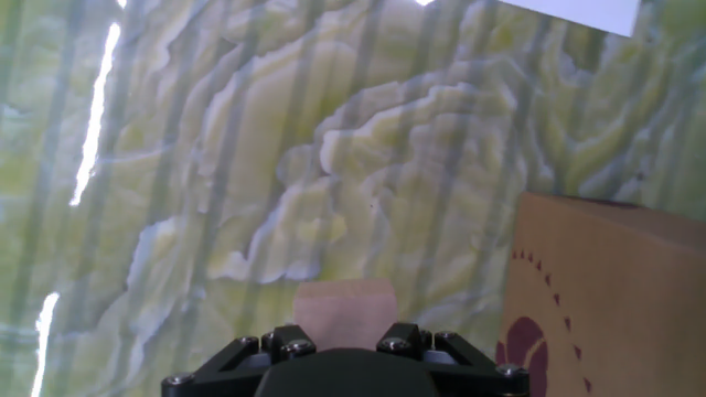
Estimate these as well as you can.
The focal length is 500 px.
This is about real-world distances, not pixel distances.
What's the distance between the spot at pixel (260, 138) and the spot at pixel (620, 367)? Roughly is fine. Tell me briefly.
roughly 10 inches

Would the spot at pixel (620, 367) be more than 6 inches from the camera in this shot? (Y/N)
Y

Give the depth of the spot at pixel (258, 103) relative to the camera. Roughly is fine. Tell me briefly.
It's about 14 inches away.

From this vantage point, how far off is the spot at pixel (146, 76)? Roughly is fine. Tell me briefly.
Roughly 14 inches.

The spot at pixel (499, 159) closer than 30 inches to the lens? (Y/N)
Y

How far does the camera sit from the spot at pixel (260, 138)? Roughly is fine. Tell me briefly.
Roughly 14 inches.

